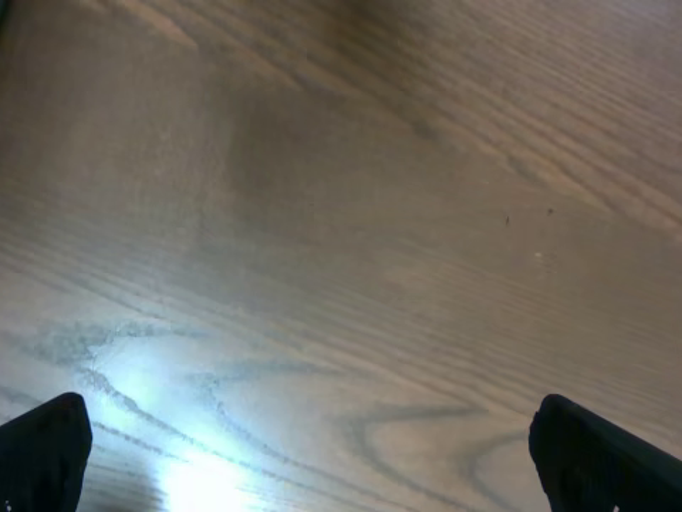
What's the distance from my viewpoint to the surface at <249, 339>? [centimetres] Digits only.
31.8
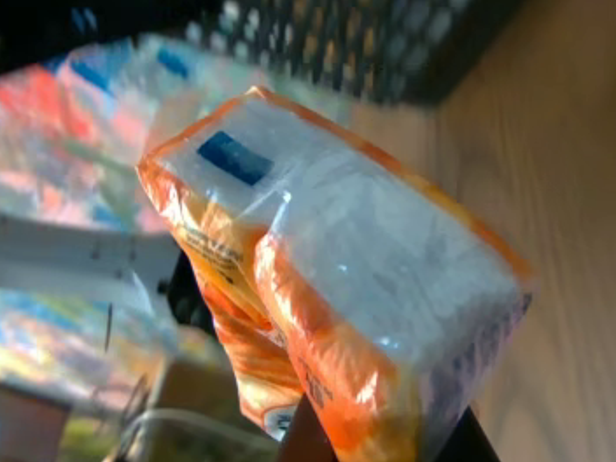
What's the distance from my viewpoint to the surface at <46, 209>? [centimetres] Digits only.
130.7
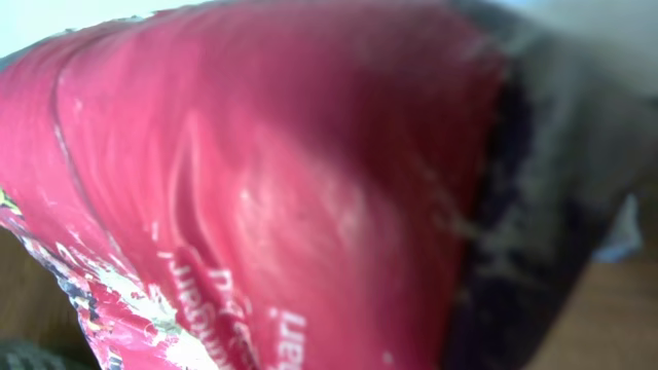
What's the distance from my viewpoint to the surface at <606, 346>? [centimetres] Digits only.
21.1
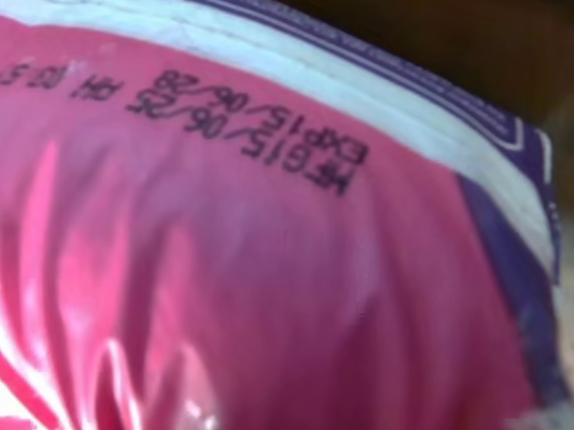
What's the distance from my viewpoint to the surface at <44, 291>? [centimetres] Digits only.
4.9
